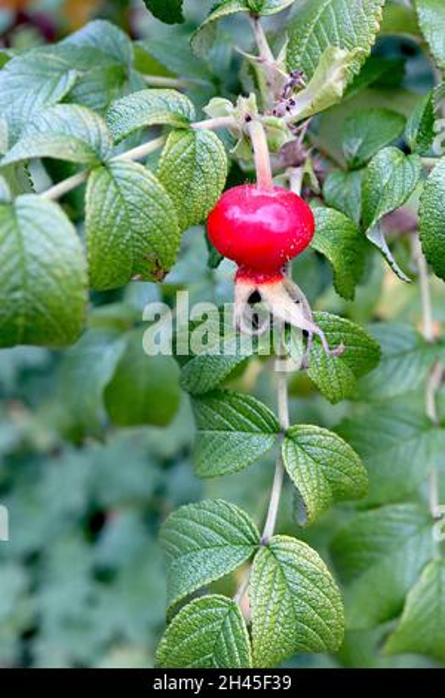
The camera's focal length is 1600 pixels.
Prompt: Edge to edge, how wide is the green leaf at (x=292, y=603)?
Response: ~0.8 inches

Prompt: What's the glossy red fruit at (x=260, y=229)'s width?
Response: ~0.9 inches

